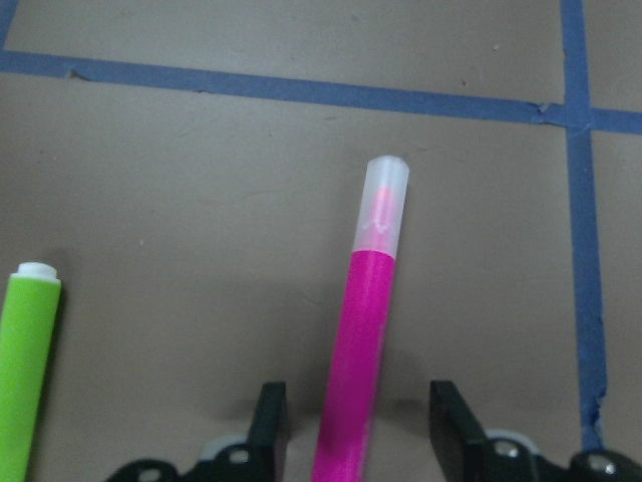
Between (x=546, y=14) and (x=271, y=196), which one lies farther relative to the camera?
(x=546, y=14)

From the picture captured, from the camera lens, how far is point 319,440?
0.479 ft

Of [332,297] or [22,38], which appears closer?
[332,297]

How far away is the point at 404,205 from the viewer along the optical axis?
0.174 meters

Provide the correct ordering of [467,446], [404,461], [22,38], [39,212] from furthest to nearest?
[22,38], [39,212], [404,461], [467,446]

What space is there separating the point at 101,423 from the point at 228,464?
68 mm

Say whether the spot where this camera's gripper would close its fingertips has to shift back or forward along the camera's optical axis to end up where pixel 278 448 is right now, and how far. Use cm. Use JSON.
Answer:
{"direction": "back", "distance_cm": 2.9}

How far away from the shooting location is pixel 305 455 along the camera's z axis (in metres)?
0.151

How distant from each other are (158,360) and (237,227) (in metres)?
0.053

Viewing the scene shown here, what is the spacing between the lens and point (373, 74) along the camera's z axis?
0.189m

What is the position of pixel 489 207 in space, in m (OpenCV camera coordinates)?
(0.062, -0.013, 0.174)

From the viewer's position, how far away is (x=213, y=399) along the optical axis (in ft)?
0.509

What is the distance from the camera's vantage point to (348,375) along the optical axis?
14.7 cm

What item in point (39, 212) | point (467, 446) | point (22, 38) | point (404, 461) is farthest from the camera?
point (22, 38)

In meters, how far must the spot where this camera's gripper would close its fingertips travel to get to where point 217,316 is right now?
0.058

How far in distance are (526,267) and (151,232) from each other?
136mm

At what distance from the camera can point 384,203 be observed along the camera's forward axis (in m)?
0.163

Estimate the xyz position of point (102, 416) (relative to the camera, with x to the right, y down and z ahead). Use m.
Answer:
(-0.073, 0.058, 0.153)

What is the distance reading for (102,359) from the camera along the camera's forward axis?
15.8 centimetres

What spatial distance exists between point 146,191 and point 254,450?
0.343 ft

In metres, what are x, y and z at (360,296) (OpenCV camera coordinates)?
(0.012, 0.018, 0.154)

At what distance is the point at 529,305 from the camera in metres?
0.164

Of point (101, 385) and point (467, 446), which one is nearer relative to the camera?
point (467, 446)

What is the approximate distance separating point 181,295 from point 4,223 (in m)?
0.072

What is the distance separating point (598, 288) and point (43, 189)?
0.206m

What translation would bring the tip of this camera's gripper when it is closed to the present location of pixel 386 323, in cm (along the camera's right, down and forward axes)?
(1.0, -2.9, 0.2)

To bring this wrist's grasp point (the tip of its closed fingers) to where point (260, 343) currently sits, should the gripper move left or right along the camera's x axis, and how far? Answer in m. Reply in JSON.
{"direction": "left", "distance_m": 0.033}
